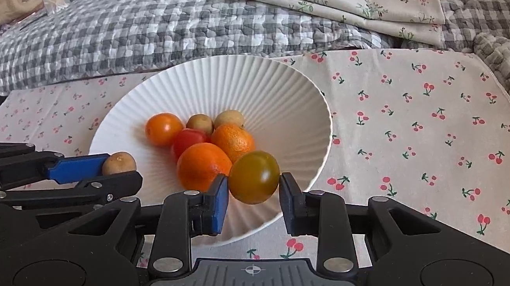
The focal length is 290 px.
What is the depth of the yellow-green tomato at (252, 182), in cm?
14.2
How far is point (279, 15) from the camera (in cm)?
37.2
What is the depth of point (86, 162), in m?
0.187
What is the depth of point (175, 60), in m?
0.374
